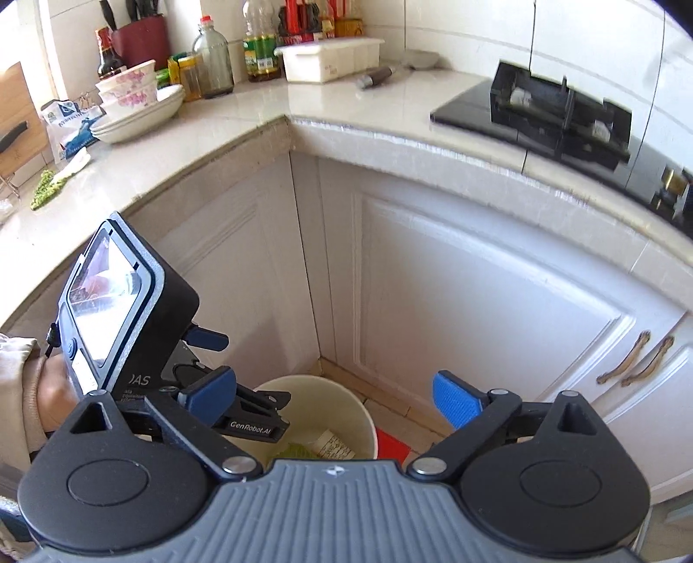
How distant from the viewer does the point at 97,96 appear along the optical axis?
486mm

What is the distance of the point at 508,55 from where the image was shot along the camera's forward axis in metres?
0.52

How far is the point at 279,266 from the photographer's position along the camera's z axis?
606 millimetres

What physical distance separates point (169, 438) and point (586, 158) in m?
0.45

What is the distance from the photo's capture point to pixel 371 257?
54.9 cm

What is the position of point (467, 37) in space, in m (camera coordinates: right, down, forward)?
(0.318, -0.625, 0.541)

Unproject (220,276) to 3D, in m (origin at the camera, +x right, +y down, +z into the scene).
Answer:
(-0.178, -0.031, 0.479)

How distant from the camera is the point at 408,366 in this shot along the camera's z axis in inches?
28.47

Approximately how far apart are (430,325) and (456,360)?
0.315 feet

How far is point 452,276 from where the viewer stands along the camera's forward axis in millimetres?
463

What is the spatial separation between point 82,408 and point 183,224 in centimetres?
36.1

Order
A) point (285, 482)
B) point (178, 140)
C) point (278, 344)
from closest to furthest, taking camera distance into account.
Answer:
point (285, 482), point (178, 140), point (278, 344)

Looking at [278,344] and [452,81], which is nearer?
[452,81]

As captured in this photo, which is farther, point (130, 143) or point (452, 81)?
point (452, 81)

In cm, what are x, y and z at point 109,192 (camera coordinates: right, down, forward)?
(-24.8, -11.5, 27.8)

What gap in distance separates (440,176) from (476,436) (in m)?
0.31

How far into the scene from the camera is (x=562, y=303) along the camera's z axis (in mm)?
360

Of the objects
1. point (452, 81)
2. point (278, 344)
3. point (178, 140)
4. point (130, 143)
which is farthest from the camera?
point (278, 344)

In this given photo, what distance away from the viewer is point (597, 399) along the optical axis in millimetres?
414

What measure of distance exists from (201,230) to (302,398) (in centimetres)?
33.7

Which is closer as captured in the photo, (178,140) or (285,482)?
(285,482)

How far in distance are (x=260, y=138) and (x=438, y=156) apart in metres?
0.21

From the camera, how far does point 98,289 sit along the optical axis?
123mm
